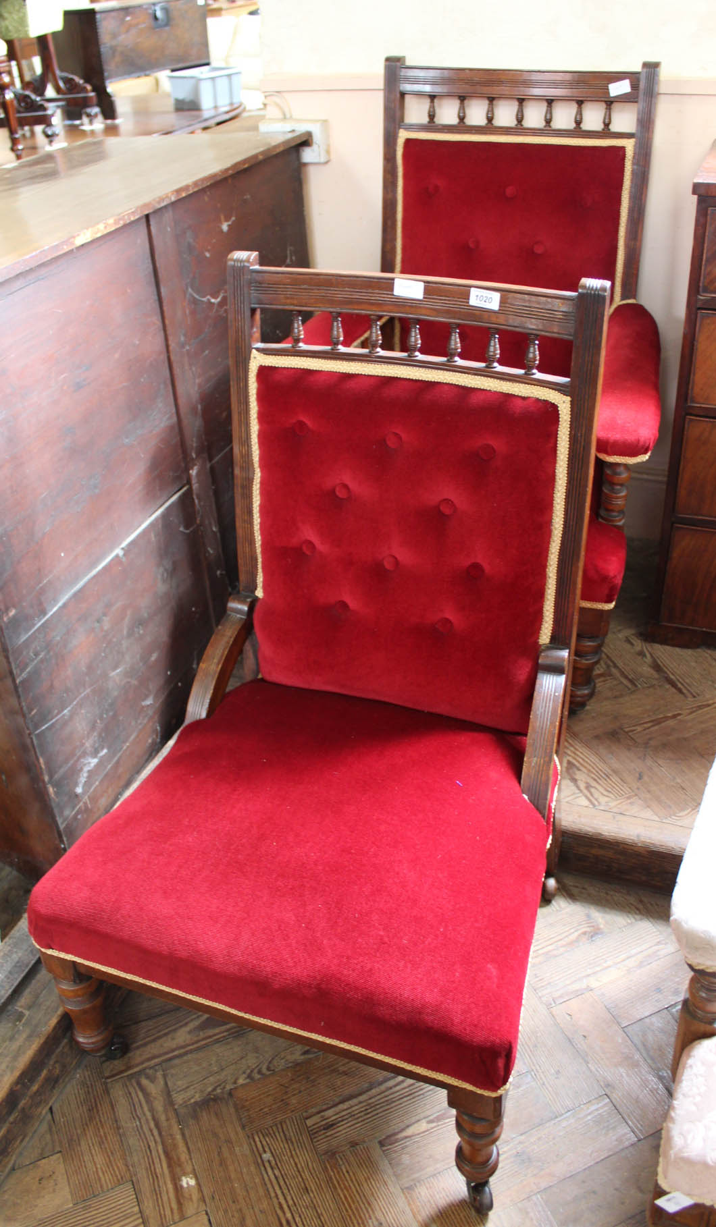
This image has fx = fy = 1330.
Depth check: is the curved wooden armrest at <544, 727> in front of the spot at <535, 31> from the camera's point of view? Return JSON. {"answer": true}
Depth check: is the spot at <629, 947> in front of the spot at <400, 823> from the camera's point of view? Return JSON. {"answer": false}
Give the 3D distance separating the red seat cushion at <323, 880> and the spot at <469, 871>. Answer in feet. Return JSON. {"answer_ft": 0.6}
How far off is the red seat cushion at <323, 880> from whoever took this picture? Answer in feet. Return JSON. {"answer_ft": 5.0}
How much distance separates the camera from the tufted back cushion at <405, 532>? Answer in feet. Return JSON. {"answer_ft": 5.7}
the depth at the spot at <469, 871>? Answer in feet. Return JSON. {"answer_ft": 5.0}
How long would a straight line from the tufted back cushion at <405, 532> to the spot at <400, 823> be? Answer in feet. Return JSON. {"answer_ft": 1.3}
